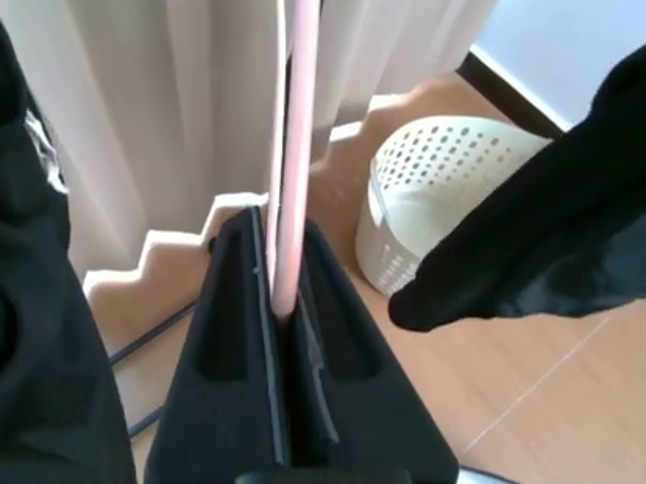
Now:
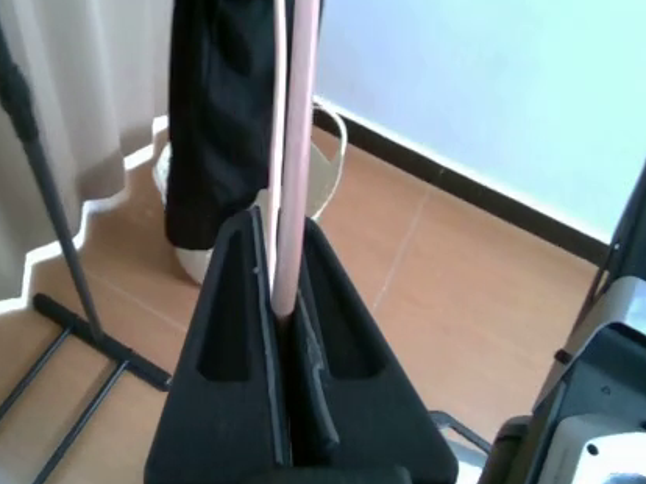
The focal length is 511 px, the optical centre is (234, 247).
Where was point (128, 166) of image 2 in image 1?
[333, 137]
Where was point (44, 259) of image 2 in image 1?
[230, 206]
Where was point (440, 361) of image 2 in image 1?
[606, 455]
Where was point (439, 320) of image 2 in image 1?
[620, 411]
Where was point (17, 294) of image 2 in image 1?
[198, 231]
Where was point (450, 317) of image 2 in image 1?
[635, 413]
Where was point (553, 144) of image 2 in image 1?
out of view
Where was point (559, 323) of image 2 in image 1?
out of view
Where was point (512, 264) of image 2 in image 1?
out of view
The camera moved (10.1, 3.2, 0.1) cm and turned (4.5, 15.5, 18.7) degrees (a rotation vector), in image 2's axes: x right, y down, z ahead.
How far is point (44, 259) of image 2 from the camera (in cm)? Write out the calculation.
Match in image 1: (230, 206)
Lens distortion: small
Corrected for the turn = (230, 206) rotated by (-4.5, -15.5, -18.7) degrees = (84, 272)
Disparity in x = 84 - 44 = 40 px
Pixels from centre = 84 - 234 = -150 px
Depth = (focal length * move right - pixels from centre * move ahead) / disparity = (511 * 10.1 - (-150) * 0.1) / 40 = (5161.1 - (-15)) / 40 = 5176.1 / 40 = 129.4 cm
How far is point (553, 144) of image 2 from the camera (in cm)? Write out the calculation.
Match in image 1: out of view, so can't triangulate
Estimated depth ≈ 128.2 cm
